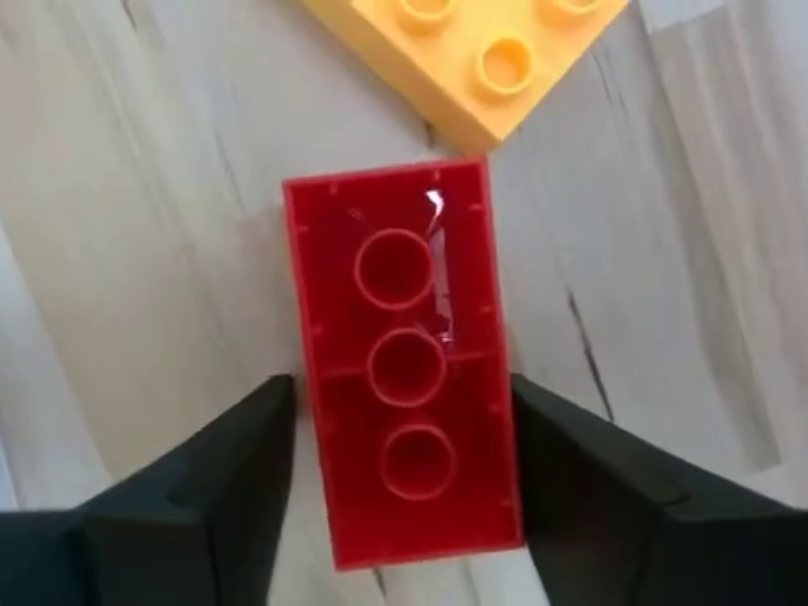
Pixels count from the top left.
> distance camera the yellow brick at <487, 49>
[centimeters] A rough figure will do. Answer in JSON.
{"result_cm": 9}
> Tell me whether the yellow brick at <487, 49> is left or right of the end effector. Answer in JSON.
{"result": "right"}
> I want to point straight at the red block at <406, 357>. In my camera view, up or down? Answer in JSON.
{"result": "up"}
